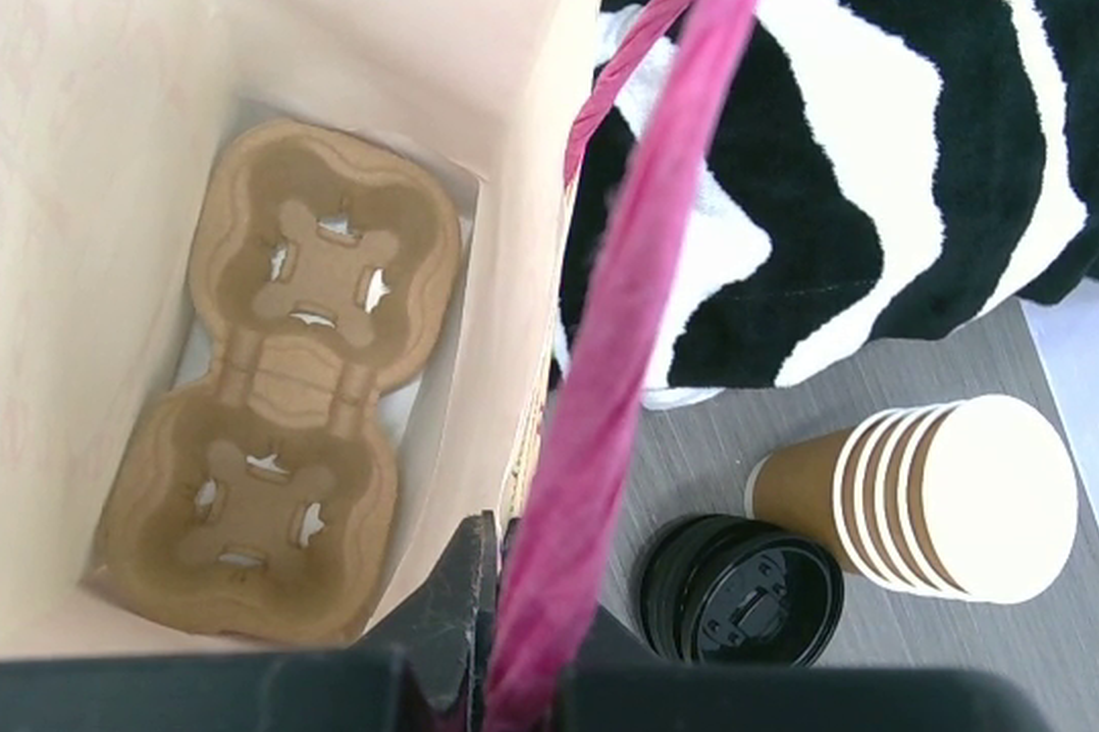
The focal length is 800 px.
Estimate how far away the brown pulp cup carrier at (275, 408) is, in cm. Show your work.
Physical size ≈ 19.5 cm
Edges: (220, 630), (345, 136)
Apparent size = √((345 - 220)² + (630 - 136)²) = 510 px
Depth = focal length × physical size / apparent size = 800 × 19.5 / 510 = 30.6 cm
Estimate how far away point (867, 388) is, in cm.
49.4
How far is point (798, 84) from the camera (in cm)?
32.2
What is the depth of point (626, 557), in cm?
42.9
